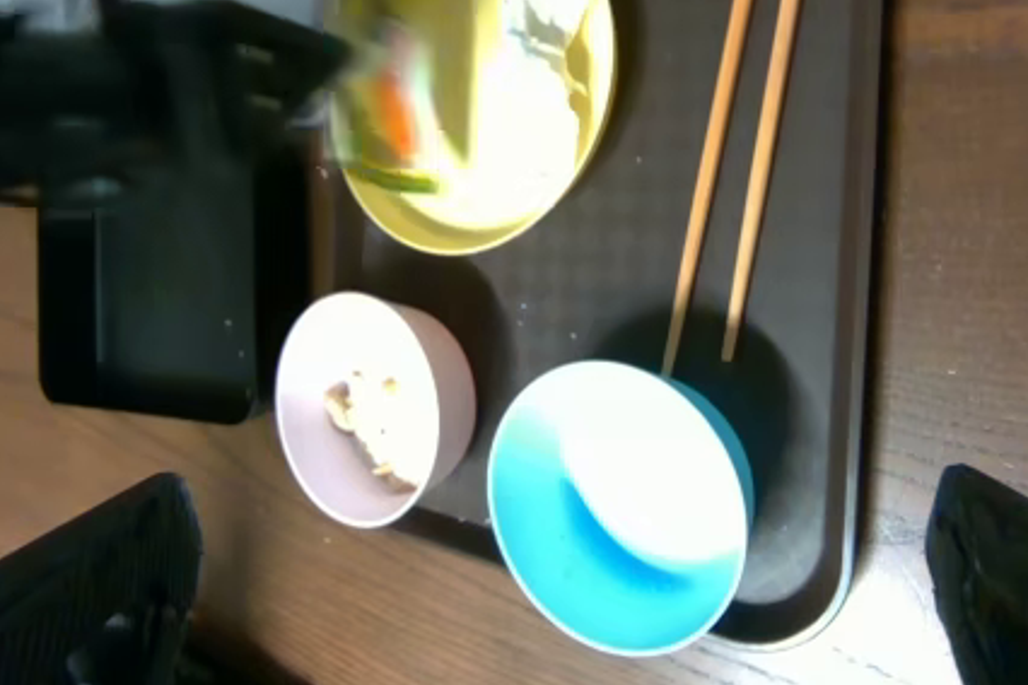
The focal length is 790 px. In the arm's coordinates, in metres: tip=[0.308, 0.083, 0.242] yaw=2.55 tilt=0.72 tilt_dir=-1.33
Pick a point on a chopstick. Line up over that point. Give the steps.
Chopstick: pixel (739, 15)
Going straight down, the gripper lands at: (899, 364)
Offset right in the image ≈ -0.062 m
Offset up in the image ≈ 0.145 m
Image right, in the arm's axes = (cos(yaw), sin(yaw)) = (cos(2.55), sin(2.55)) = (-0.830, 0.558)
Image up, in the arm's axes = (-sin(yaw), cos(yaw)) = (-0.558, -0.830)
Move = offset right × image right + offset up × image up = -0.062 × (-0.830, 0.558) + 0.145 × (-0.558, -0.830) = (-0.029, -0.155) m
Target = tip + move = (0.308, 0.083) + (-0.029, -0.155) = (0.279, -0.072) m
Length of the move = √((-0.029)² + (-0.155)²) = 0.158 m
Already lined up (within 0.02 m)? 0.158 ≥ 0.02, so no
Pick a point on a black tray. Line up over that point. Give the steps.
Black tray: pixel (551, 302)
Going straight down, the gripper lands at: (899, 364)
Offset right in the image ≈ -0.160 m
Offset up in the image ≈ 0.021 m
Image right, in the arm's axes = (cos(yaw), sin(yaw)) = (cos(2.55), sin(2.55)) = (-0.830, 0.558)
Image up, in the arm's axes = (-sin(yaw), cos(yaw)) = (-0.558, -0.830)
Move = offset right × image right + offset up × image up = -0.160 × (-0.830, 0.558) + 0.021 × (-0.558, -0.830) = (0.121, -0.107) m
Target = tip + move = (0.308, 0.083) + (0.121, -0.107) = (0.429, -0.024) m
Length of the move = √(0.121² + (-0.107)²) = 0.162 m
Already lined up (within 0.02 m)? 0.162 ≥ 0.02, so no
